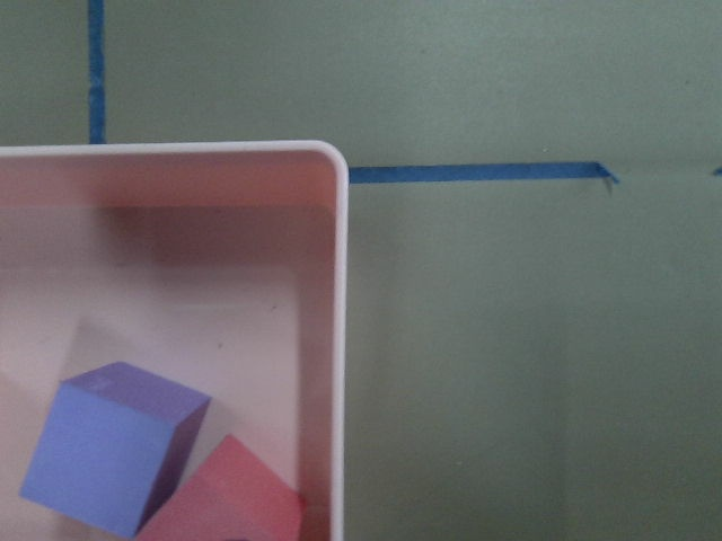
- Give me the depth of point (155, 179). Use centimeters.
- It's 26.1 cm away.
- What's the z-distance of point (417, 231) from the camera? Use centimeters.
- Somewhere near 31.9 cm.
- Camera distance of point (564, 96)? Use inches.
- Close to 12.6 in.
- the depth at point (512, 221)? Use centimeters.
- 31.9 cm.
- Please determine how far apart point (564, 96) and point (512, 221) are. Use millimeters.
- The distance is about 84 mm.
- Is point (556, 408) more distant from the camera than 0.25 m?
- yes
